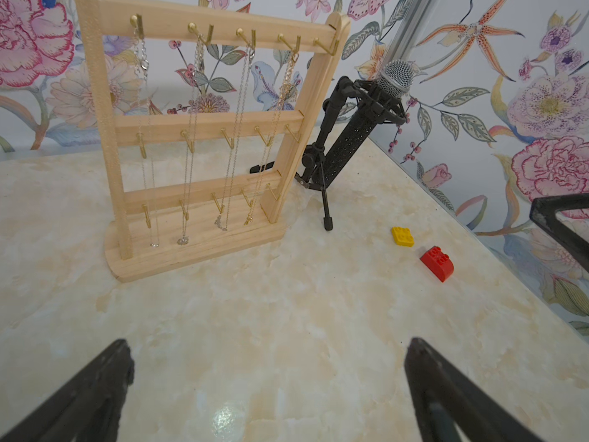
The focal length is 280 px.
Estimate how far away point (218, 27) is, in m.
0.219
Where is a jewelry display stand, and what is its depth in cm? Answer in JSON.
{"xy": [108, 14], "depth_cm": 18.1}
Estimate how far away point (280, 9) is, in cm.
49.6
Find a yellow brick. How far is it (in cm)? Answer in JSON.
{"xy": [403, 238], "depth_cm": 49.1}
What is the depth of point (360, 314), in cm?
38.6
